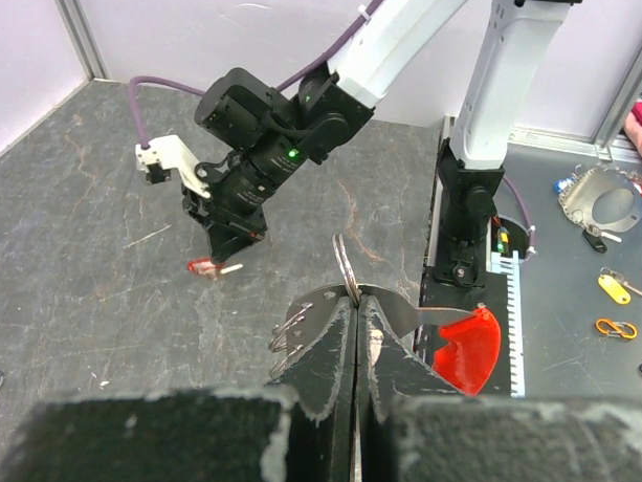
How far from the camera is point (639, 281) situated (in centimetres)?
59.3

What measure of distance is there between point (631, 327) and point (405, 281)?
0.296m

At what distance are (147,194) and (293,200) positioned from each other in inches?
8.84

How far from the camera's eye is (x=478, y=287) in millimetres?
588

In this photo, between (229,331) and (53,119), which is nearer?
(229,331)

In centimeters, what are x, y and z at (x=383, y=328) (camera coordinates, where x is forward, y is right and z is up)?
(11.1, 1.6, -2.2)

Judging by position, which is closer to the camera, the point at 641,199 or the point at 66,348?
the point at 66,348

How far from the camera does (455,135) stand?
538 millimetres

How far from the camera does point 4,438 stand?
47.9 centimetres

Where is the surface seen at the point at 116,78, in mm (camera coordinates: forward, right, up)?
(986, -423, 340)

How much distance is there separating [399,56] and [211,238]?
0.301m

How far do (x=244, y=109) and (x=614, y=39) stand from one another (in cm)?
62.9

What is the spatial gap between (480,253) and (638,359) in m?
0.232

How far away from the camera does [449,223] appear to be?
2.006ft

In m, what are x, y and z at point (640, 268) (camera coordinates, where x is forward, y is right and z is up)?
(0.609, 0.461, -0.040)

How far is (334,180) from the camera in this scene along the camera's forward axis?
741mm

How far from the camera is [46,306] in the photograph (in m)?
0.585

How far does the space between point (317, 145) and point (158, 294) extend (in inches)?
11.48

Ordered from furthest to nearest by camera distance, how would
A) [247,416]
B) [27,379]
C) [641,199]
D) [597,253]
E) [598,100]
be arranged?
[598,100] → [641,199] → [597,253] → [27,379] → [247,416]

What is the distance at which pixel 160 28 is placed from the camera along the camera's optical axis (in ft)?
2.895

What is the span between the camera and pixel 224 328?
56.0 centimetres

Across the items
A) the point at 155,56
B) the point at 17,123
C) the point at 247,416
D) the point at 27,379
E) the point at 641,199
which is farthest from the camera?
the point at 155,56

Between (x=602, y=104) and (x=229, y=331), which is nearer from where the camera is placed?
(x=229, y=331)
